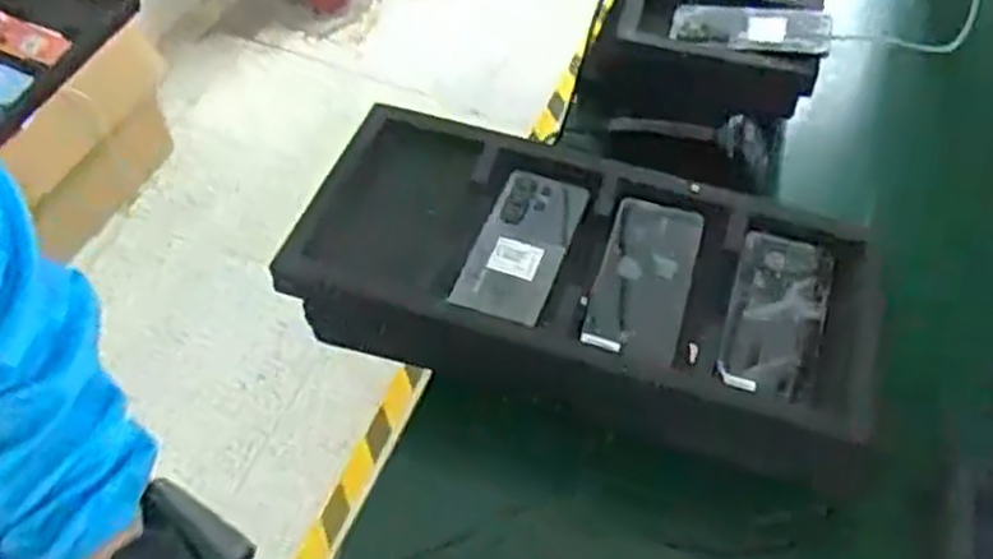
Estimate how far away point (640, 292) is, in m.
0.772
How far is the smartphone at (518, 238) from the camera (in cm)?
79.4
